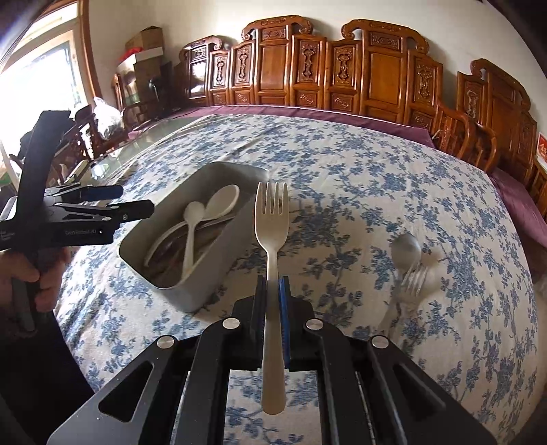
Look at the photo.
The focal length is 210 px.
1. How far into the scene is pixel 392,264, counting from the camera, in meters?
0.224 meters.
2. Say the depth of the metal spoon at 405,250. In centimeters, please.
21.5 centimeters.
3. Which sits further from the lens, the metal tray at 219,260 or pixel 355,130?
Pixel 355,130.
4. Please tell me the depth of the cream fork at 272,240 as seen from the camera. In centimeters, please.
14.8 centimeters.
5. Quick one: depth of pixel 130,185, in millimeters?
418 millimeters.
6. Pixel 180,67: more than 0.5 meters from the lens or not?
Yes.
